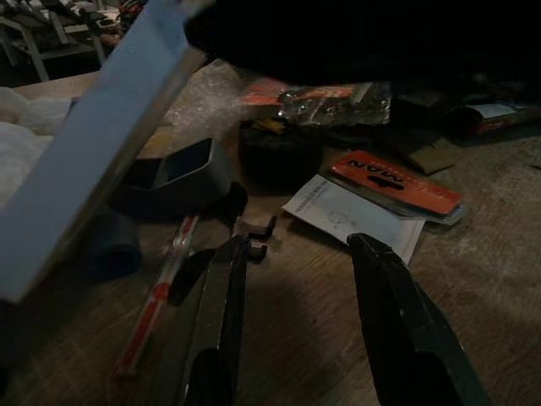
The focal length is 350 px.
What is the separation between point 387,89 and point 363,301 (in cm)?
21.4

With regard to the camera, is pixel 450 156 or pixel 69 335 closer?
pixel 69 335

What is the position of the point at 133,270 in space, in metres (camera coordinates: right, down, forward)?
(-0.083, 0.040, 0.201)

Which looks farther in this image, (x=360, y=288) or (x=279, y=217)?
(x=279, y=217)

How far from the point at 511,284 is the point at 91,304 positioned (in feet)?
0.779

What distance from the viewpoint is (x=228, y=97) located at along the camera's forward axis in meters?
0.309

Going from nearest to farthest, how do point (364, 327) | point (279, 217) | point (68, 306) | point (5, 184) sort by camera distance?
point (364, 327)
point (5, 184)
point (68, 306)
point (279, 217)

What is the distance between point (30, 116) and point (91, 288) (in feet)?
0.584

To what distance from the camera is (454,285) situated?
0.660ft

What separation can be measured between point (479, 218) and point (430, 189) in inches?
1.56

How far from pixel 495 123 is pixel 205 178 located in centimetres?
29.7

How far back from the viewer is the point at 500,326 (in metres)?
0.179

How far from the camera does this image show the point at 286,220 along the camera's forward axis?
244 millimetres

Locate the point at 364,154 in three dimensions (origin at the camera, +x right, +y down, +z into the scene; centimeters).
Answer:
(7.9, -4.3, 30.8)

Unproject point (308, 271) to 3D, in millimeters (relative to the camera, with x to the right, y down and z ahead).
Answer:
(19, 42, 208)

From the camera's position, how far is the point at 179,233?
22.3cm

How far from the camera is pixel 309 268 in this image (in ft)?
0.688

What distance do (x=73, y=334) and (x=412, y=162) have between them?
0.276m

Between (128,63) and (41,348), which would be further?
(41,348)

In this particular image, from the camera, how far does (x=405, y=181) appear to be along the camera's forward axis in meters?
0.276

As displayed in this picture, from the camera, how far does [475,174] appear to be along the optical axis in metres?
0.297

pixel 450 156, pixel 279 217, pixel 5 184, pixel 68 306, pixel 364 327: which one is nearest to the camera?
pixel 364 327

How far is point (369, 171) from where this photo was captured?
0.286 m
